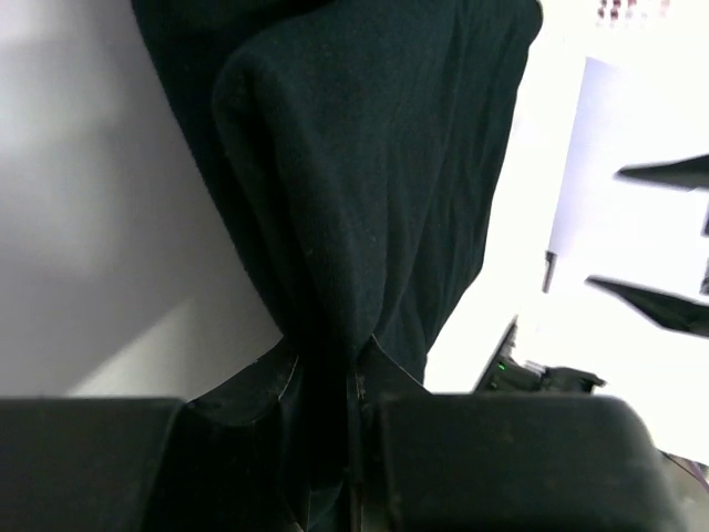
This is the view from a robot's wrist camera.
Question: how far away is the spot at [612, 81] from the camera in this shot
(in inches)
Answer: 25.2 in

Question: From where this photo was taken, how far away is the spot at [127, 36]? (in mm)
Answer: 110 mm

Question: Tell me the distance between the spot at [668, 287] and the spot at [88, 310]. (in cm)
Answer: 90.4 cm

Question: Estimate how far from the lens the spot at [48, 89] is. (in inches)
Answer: 3.9 in

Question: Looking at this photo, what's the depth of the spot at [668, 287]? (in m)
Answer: 0.759 m

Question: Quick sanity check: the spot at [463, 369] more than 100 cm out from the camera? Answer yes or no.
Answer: no

